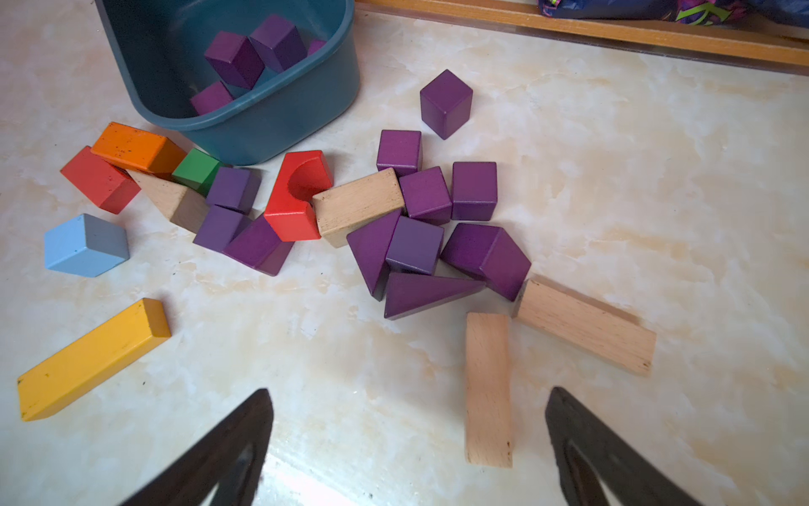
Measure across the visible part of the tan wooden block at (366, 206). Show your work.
Physical span ~ 5.9 cm
Opposite edges: (317, 224), (401, 194)
Apparent span = sqrt((401 - 317)**2 + (224 - 194)**2) = 89 px
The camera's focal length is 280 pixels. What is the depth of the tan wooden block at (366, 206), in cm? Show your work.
Depth = focal length * physical span / apparent span = 280 * 5.9 / 89 = 18.6 cm
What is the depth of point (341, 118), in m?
0.251
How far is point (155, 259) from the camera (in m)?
0.224
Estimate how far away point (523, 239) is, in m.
0.203
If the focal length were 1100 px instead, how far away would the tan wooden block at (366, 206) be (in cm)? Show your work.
Depth = focal length * physical span / apparent span = 1100 * 5.9 / 89 = 72.9 cm
